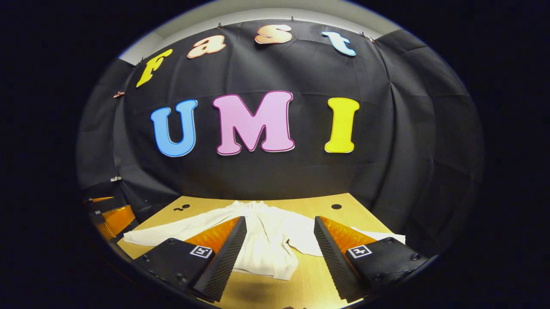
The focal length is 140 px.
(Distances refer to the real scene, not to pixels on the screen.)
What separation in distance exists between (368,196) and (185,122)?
3.864ft

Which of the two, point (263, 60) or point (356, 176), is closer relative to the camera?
point (263, 60)

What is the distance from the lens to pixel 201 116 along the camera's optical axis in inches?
22.58

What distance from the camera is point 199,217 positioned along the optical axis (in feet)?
1.791

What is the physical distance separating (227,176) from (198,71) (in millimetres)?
675

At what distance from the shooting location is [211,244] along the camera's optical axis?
8.2 cm

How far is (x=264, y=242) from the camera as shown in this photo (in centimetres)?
39.2

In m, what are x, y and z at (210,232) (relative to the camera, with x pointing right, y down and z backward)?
(-0.061, 0.080, -0.101)

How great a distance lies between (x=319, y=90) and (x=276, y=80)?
0.217m

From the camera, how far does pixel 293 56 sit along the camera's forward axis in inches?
21.23

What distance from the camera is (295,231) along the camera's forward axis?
474 mm

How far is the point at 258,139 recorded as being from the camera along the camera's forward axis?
2.056ft

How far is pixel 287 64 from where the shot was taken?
1.810 feet

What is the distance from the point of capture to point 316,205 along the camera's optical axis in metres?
0.689

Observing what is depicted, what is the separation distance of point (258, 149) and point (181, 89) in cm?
55.5

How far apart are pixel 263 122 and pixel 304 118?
195mm

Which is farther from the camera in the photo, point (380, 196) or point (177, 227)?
point (380, 196)

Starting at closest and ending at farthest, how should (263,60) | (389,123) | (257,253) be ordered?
1. (257,253)
2. (263,60)
3. (389,123)

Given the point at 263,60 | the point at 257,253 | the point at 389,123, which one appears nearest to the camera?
the point at 257,253

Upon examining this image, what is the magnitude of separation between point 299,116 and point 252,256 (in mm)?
673

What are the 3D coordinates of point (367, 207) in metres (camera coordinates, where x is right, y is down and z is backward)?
(0.620, 0.384, -0.729)

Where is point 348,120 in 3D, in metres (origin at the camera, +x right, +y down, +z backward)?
(0.388, -0.226, -0.636)
